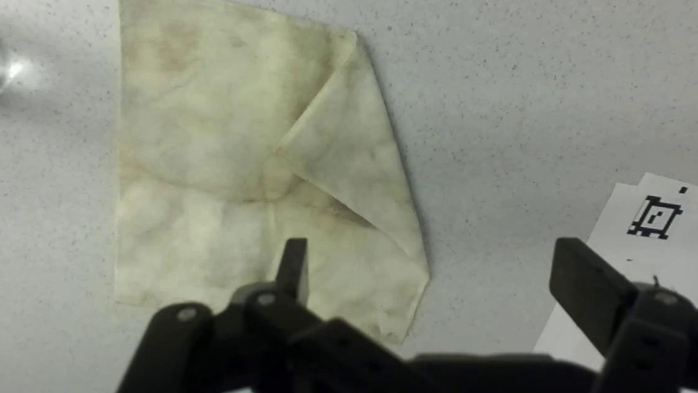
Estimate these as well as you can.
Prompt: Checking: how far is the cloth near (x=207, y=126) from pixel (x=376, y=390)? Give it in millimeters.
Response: 312 mm

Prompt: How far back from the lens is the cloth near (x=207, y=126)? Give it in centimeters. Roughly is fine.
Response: 35 cm

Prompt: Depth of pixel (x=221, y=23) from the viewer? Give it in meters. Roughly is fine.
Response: 0.32 m

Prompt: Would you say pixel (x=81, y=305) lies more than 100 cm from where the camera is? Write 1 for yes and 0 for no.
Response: 0

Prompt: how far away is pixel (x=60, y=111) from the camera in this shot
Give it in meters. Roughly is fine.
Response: 0.35 m

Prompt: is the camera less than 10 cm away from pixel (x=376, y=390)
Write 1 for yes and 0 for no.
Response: 1

